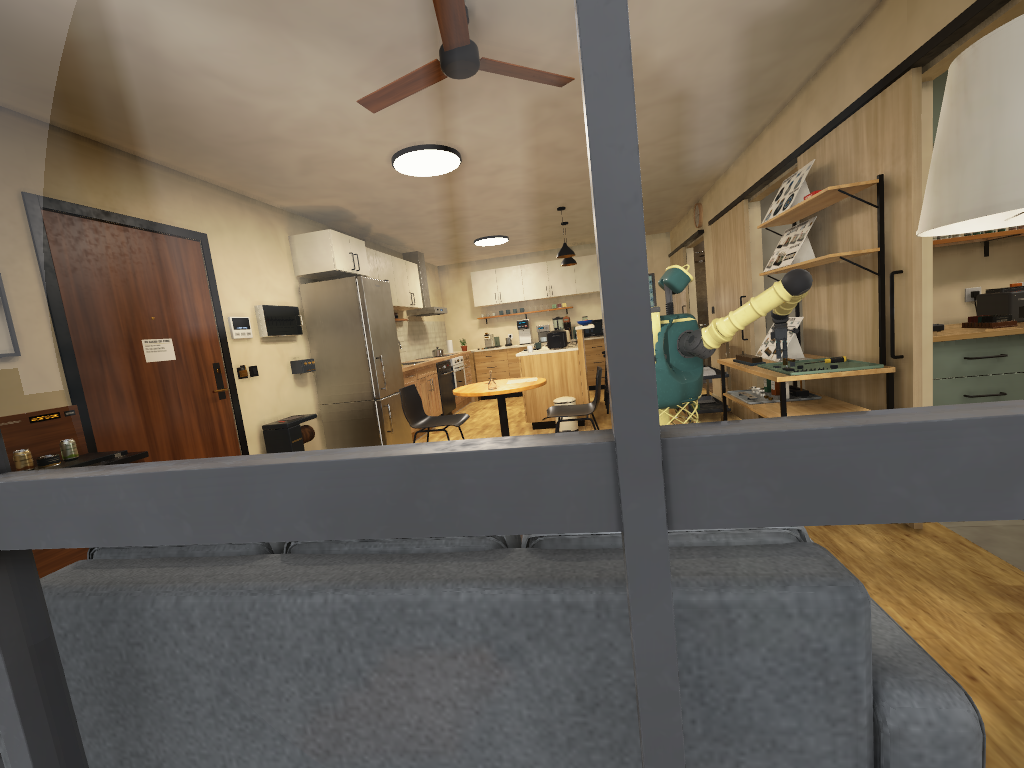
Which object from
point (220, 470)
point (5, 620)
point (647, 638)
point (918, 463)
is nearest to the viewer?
point (918, 463)

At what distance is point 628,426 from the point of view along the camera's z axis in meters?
0.496

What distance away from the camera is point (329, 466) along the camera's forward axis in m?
0.571

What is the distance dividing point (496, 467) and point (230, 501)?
0.379 metres

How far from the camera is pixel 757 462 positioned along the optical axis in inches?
18.96

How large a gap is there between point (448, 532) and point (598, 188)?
17.28 inches

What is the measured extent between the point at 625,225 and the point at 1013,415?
1.397ft

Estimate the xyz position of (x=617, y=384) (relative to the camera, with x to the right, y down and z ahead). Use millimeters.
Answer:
(118, 1, 491)

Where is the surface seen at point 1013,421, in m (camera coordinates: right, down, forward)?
(0.496, 0.037, 0.436)

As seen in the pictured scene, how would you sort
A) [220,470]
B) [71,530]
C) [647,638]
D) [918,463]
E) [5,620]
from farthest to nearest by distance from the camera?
[5,620] > [71,530] > [220,470] > [647,638] > [918,463]

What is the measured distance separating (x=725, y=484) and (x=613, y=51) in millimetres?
470

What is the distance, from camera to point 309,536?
0.591 meters

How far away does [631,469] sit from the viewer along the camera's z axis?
0.502 metres

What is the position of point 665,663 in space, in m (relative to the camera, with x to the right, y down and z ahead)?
(0.184, 0.334, 0.527)

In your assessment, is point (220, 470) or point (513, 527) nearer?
point (513, 527)

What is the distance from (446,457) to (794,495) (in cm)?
39.4

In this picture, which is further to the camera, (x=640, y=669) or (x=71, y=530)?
(x=71, y=530)

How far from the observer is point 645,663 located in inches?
20.92

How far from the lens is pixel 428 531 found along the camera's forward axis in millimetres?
560

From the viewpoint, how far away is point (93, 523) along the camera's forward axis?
650mm

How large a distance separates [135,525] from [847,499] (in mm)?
922

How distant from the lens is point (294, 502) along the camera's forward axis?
58.7 cm

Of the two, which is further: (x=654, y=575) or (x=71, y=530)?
(x=71, y=530)
